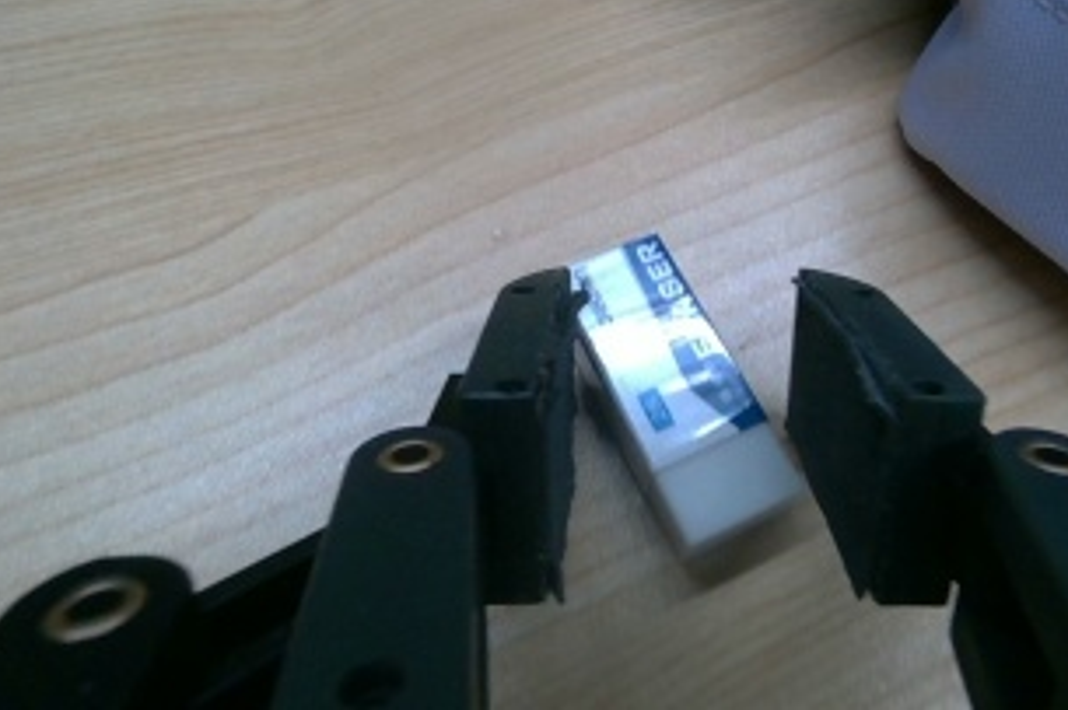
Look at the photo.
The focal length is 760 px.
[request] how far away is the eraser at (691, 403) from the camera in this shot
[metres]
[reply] 0.101 metres
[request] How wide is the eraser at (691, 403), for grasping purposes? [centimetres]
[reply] 1.7 centimetres
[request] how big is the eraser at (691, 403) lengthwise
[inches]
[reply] 1.6 inches
